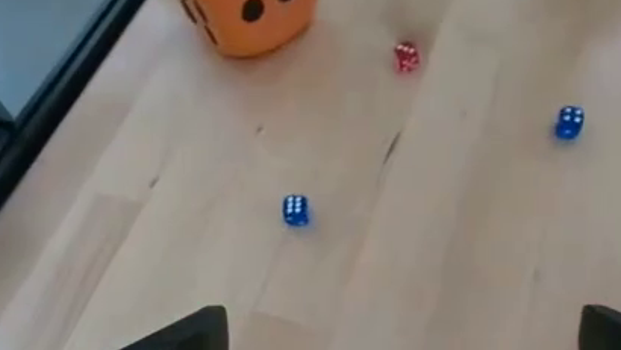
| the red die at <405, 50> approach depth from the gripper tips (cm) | 26 |
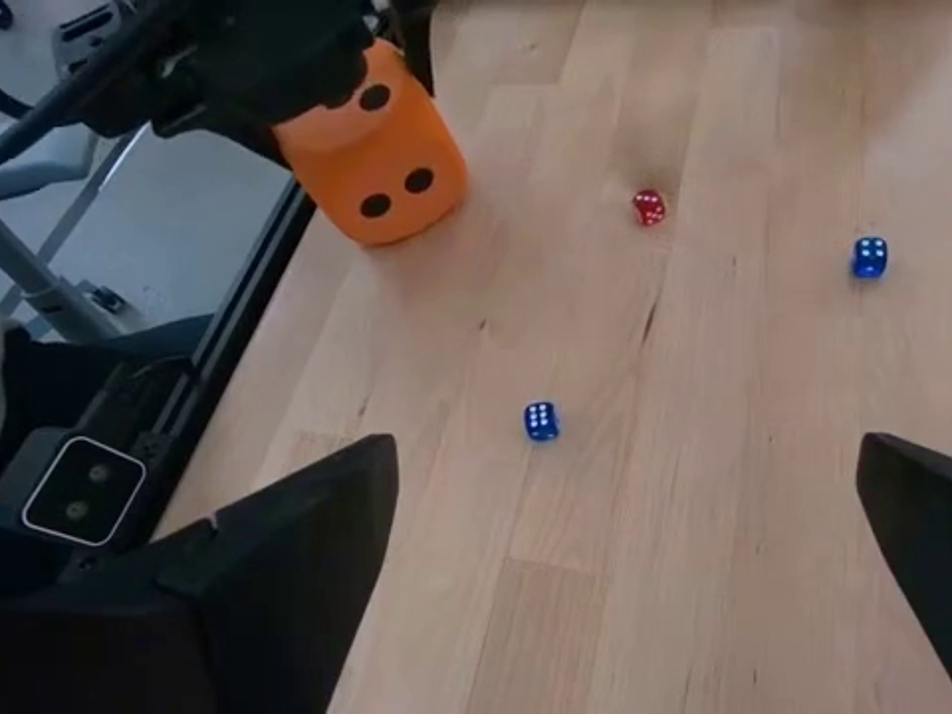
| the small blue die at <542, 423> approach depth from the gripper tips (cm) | 17 |
